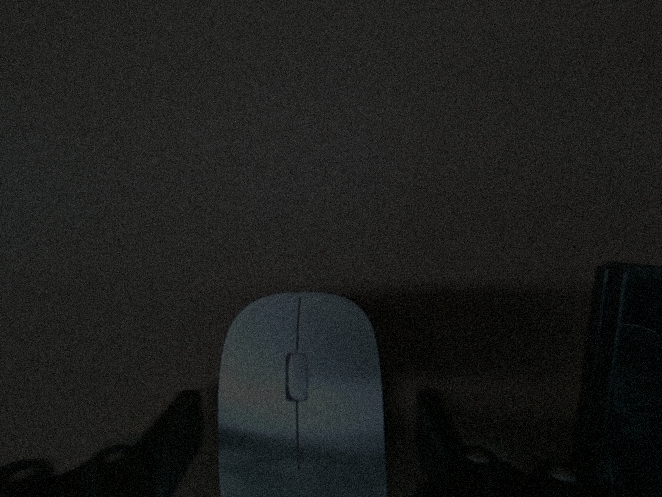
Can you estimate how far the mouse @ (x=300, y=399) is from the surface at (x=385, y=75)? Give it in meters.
0.119
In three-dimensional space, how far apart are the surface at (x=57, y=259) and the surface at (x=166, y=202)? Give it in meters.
0.052
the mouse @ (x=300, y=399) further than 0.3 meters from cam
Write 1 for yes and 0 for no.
0
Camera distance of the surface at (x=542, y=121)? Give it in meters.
0.141
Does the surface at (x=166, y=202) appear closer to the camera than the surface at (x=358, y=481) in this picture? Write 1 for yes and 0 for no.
0
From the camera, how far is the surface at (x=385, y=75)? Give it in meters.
0.146
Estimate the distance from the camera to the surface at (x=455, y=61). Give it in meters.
0.143
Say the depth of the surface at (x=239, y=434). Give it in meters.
0.138
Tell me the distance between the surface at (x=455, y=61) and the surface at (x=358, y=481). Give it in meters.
0.151
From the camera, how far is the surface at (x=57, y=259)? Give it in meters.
0.162
